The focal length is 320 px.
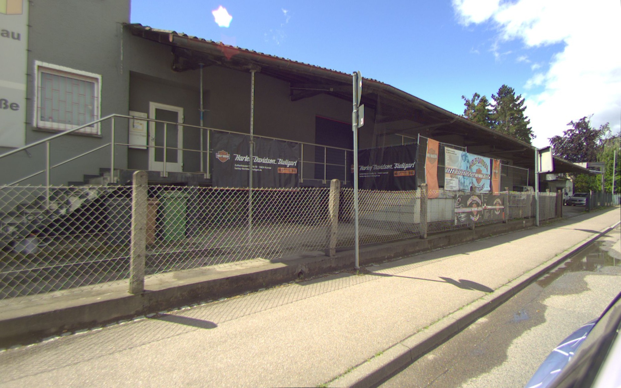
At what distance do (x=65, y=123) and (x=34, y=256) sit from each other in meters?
3.51

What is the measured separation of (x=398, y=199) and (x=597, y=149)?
235ft

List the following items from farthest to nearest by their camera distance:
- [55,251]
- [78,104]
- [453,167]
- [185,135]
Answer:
[453,167], [185,135], [78,104], [55,251]

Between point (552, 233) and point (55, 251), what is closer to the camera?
point (55, 251)

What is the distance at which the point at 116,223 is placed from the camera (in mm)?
6328

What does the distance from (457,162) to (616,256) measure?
4.72 m

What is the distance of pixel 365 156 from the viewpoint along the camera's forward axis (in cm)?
1076

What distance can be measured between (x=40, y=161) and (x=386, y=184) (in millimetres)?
8831

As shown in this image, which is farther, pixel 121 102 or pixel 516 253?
pixel 121 102

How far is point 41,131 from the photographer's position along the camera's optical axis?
692 centimetres

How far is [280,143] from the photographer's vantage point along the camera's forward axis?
913 cm

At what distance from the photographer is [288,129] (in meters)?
11.5

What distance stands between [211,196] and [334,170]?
18.7 feet

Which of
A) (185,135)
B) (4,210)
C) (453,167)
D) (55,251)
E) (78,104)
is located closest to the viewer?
(55,251)

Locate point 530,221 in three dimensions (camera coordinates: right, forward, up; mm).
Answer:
(9211, 13197, -1250)

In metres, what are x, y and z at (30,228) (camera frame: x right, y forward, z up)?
(-4.78, 5.55, -0.63)

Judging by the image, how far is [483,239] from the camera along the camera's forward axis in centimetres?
914

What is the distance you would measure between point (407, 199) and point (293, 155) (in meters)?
3.62

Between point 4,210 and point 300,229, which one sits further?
point 300,229

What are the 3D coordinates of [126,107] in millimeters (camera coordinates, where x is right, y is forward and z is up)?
(-4500, 8036, 1999)

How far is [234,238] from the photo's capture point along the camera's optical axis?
7.44m

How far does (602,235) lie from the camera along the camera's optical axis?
11.8 m

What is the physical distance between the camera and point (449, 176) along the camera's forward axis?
1077 cm
